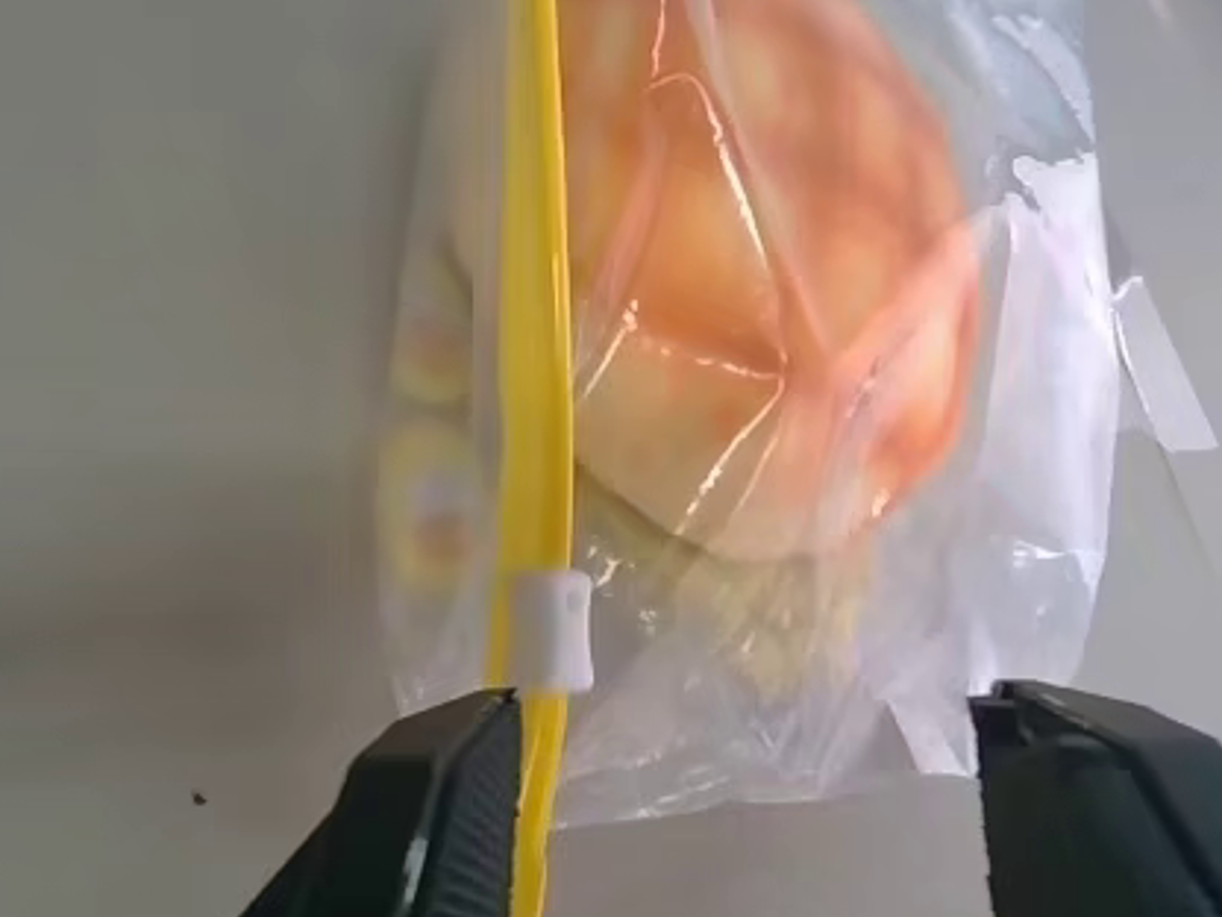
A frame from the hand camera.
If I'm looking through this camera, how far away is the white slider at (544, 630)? It's 10.5 centimetres away.
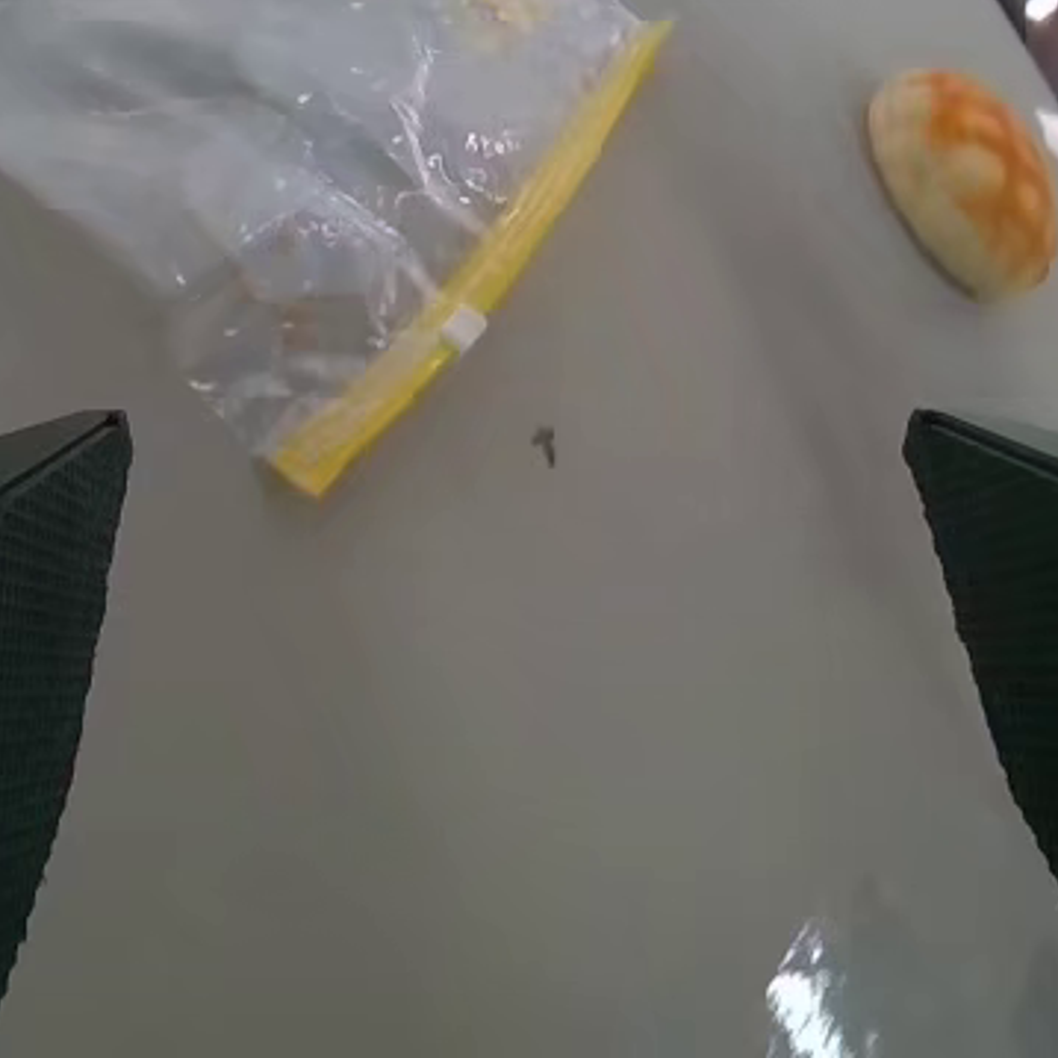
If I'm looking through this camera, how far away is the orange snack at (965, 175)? It's 41.7 centimetres away.
